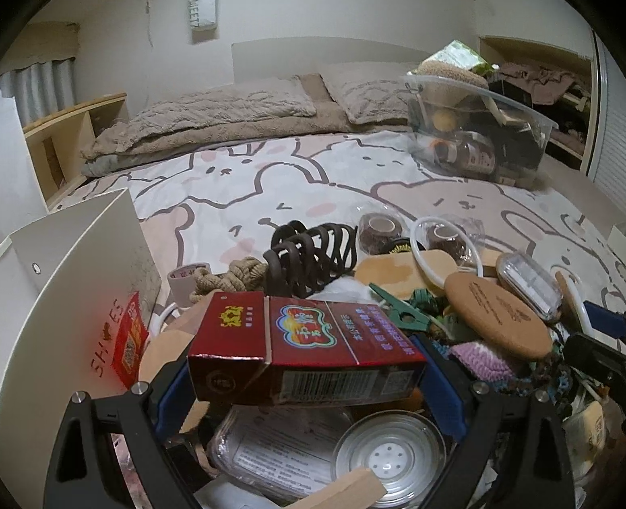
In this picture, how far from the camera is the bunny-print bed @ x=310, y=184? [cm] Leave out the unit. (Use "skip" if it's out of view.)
39.4
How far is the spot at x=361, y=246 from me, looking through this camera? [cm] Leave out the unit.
26.0
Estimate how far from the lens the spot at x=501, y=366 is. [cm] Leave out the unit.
9.0
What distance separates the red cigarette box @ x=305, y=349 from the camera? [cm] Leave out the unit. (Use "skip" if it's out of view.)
8.4
